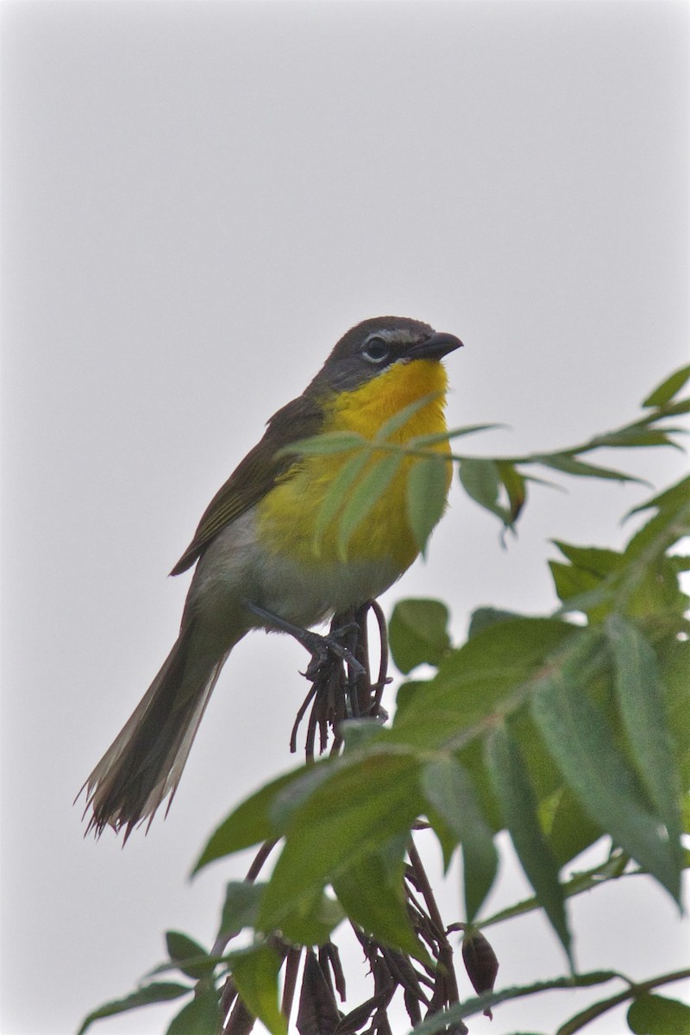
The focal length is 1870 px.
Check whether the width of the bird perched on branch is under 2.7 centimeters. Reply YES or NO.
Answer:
NO
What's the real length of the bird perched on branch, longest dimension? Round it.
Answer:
16 centimeters
